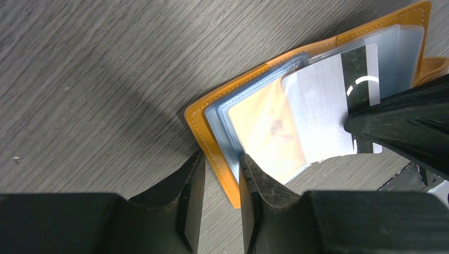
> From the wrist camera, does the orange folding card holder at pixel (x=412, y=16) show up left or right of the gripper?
right
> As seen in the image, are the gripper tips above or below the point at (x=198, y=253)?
above
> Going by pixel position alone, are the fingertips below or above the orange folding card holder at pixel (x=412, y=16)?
below
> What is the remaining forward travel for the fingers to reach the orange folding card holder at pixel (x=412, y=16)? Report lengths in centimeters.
about 5.4cm
